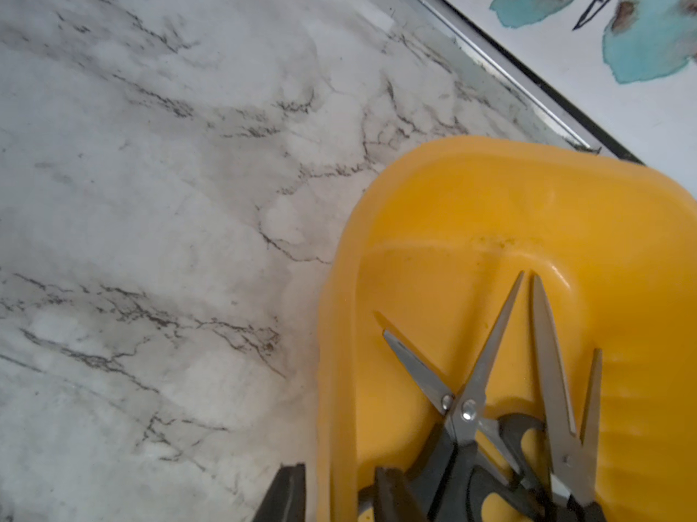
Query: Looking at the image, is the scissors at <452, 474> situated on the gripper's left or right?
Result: I'd say right.
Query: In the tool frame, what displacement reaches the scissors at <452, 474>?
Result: Move 4.6cm to the right, 4.7cm down and 3.8cm forward.
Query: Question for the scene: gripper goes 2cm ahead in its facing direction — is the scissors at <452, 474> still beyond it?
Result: yes
